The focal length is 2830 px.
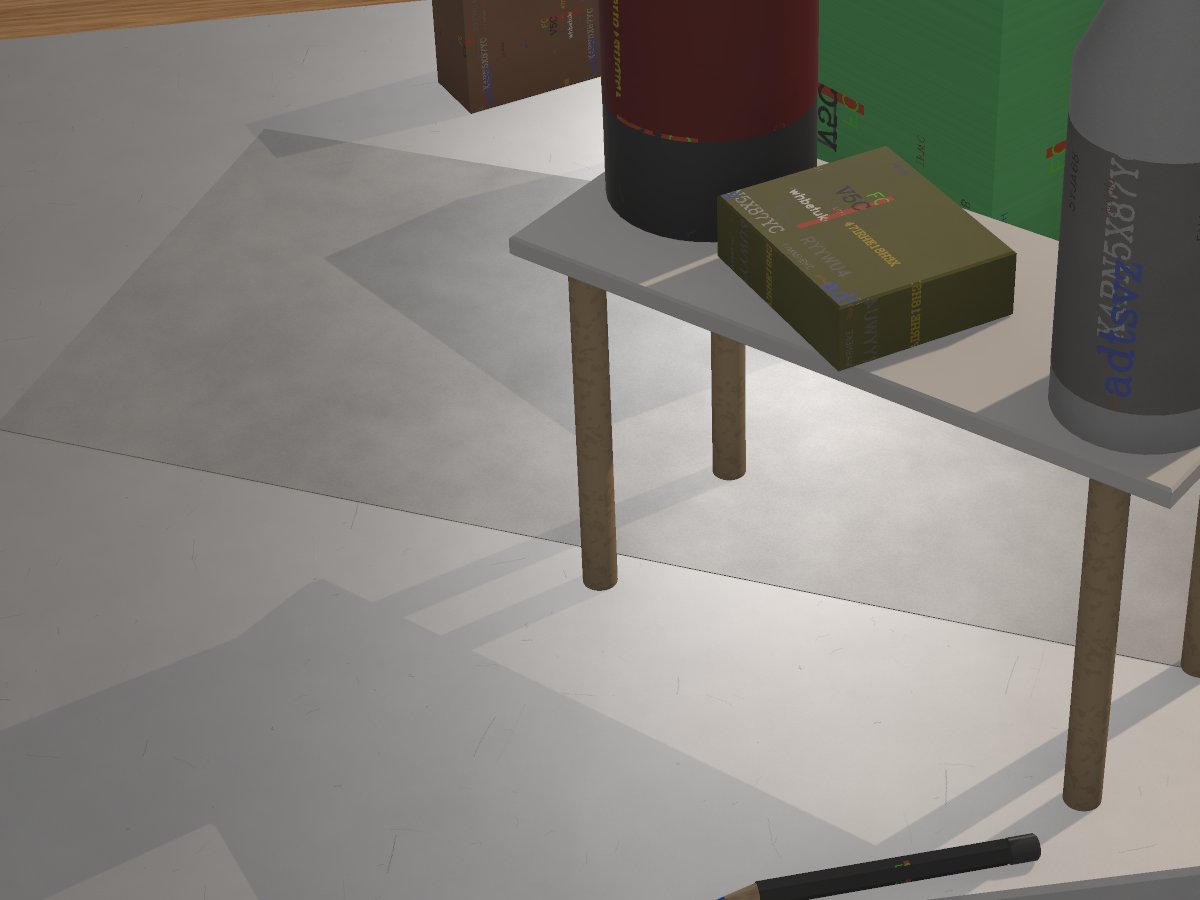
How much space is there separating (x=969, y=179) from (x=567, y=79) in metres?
0.256

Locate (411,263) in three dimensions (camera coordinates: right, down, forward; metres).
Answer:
(-0.084, -0.083, 1.265)

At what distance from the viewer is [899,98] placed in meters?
1.230

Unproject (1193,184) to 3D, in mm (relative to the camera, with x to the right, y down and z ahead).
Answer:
(172, -77, 823)

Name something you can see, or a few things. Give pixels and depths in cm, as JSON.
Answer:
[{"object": "box", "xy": [865, 257], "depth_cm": 93.0}]

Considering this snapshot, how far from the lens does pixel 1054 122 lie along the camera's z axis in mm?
1211

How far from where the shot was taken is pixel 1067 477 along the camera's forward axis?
44.12 inches

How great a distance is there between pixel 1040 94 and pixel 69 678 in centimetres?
47.3

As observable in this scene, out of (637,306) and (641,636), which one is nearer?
(641,636)

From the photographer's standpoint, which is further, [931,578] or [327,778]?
[931,578]

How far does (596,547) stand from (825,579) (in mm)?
89

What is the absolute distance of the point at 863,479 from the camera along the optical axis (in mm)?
1124

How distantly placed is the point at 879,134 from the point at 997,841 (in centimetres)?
40.8

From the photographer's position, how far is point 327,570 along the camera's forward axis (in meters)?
1.090

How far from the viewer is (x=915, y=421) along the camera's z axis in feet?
3.789

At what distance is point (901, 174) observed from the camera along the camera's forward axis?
0.972 m

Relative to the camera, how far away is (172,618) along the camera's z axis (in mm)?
1070
